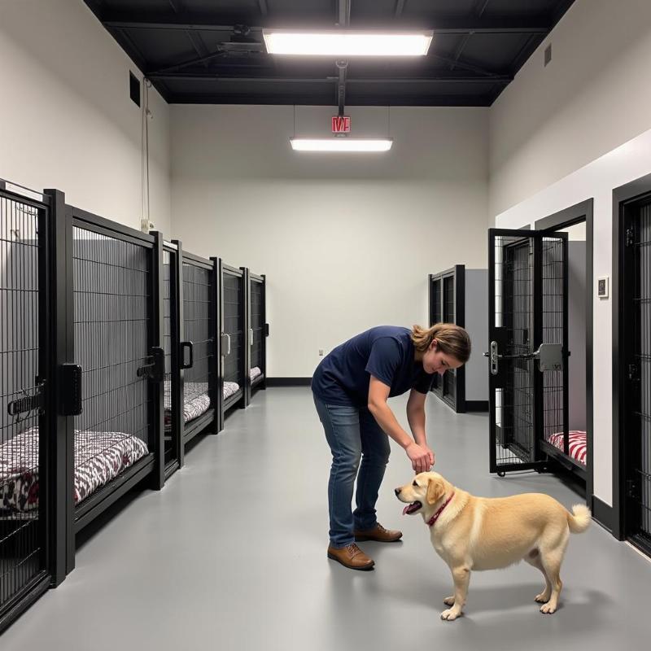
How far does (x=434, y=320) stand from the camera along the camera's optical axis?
8766 mm

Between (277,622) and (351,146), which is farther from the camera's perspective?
(351,146)

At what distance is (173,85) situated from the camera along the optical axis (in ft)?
28.2

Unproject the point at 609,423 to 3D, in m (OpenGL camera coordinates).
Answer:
(1.58, -0.55, -3.17)

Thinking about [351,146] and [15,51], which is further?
[351,146]

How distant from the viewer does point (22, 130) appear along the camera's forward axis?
4859 millimetres

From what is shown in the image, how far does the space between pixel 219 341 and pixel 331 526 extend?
3.19 m

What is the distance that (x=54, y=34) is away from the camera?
211 inches

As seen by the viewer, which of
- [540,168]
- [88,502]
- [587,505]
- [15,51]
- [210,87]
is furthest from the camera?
[210,87]

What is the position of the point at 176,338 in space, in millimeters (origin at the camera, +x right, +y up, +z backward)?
(-1138, -97, -4355)

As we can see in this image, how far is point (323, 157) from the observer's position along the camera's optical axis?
9.20m

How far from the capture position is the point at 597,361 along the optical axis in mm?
3369

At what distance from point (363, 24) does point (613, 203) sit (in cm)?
471

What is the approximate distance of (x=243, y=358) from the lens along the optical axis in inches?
283

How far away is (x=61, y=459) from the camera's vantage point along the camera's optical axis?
2.52 m

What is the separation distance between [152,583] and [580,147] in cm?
554

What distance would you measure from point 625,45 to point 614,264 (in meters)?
2.85

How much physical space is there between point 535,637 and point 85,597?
1.84 m

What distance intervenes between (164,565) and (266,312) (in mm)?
6746

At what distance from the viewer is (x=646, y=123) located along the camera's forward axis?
14.9ft

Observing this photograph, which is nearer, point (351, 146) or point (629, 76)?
point (629, 76)

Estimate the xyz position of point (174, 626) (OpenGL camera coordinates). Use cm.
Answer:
(-59, -117, -221)

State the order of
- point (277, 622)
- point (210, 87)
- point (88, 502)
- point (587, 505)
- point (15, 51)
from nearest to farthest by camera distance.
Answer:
point (277, 622) < point (88, 502) < point (587, 505) < point (15, 51) < point (210, 87)
